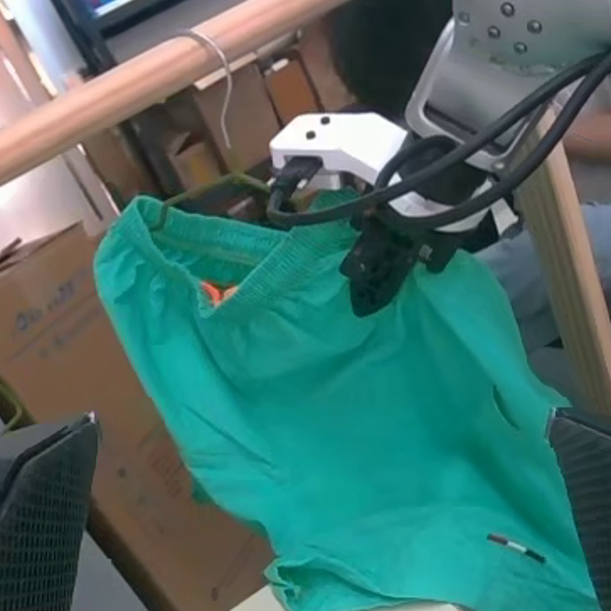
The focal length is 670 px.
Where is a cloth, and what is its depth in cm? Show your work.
Position in the image: (376, 441)
Edges: (209, 495), (514, 327)
Span in the image = sqrt((514 - 209)^2 + (495 - 327)^2) = 348 px
Real span ≈ 22.1 cm
Distance = focal length * real span / span in the image = 670 * 22.1 / 348 = 42.5 cm
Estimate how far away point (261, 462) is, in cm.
45.0
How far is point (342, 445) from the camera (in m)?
0.451
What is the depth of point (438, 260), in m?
0.362
